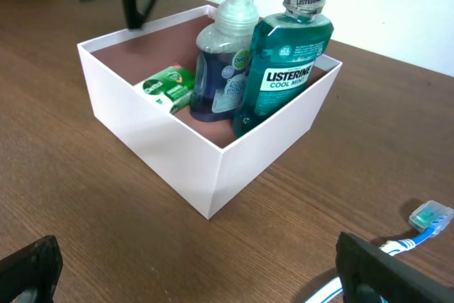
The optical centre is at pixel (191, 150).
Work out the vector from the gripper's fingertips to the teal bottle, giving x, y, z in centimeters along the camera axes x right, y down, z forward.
8.6, -13.4, 13.4
